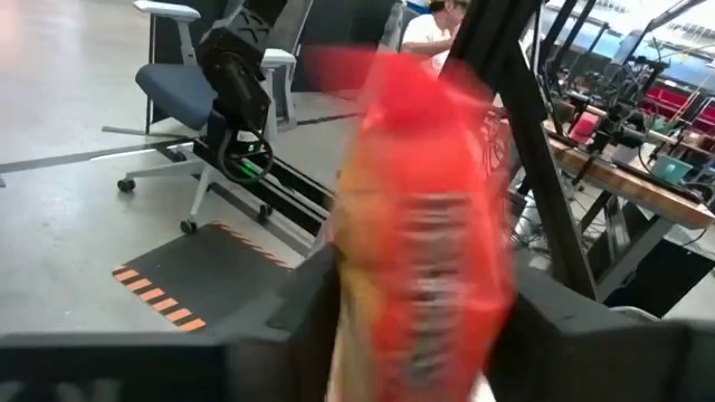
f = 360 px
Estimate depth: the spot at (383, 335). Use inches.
3.0 inches.
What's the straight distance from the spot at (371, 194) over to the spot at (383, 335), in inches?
1.2 inches.
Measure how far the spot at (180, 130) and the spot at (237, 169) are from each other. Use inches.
89.1 inches.
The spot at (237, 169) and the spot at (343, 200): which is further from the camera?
The spot at (237, 169).
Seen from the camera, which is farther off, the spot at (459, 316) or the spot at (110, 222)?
The spot at (110, 222).
